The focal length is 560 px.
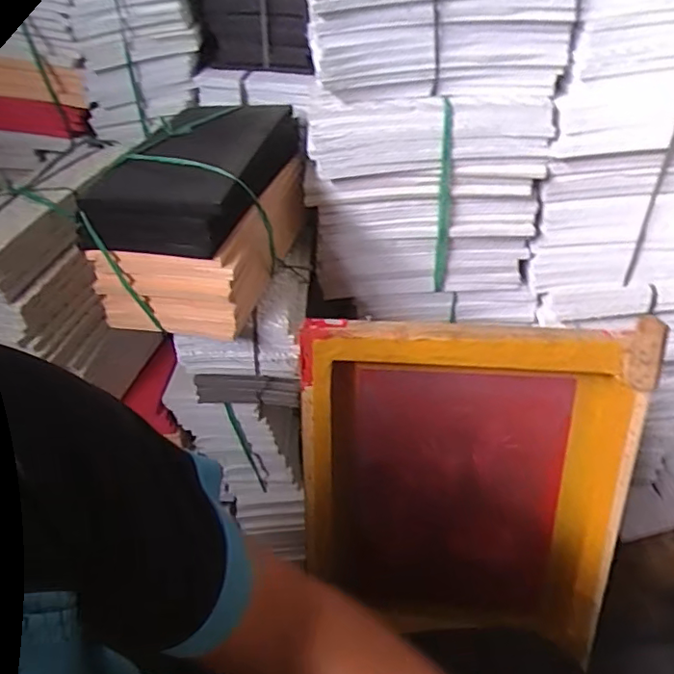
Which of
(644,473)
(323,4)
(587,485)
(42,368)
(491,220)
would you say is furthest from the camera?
(644,473)

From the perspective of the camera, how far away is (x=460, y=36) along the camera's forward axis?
1.996 ft

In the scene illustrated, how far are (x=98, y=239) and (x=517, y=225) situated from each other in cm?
50.9

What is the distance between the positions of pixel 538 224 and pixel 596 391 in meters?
0.24

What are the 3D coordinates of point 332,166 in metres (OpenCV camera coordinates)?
(-0.005, -0.206, 0.669)

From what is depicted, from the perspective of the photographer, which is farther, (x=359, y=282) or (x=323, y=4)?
(x=359, y=282)

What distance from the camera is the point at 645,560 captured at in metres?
0.89

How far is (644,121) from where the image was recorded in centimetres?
64.7

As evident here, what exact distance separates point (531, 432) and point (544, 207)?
290 mm

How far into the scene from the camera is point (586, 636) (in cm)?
67.4

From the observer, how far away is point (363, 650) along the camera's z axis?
0.40 meters

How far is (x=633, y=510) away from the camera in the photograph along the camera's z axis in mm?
1001

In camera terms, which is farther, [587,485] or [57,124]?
[57,124]

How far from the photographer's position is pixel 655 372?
21.84 inches

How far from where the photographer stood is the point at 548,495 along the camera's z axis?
0.67 meters

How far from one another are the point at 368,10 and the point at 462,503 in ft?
1.89

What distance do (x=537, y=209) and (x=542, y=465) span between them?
324mm

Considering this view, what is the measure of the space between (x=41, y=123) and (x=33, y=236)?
248mm

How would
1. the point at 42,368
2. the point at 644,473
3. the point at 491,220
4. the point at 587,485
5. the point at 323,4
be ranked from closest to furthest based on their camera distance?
the point at 42,368 < the point at 323,4 < the point at 587,485 < the point at 491,220 < the point at 644,473

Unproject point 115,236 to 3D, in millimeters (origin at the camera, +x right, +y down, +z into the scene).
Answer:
(-220, -100, 552)

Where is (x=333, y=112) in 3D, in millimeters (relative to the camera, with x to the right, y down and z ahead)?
(-4, -263, 650)

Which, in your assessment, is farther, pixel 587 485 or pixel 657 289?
pixel 657 289

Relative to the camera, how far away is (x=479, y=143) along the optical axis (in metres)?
0.66
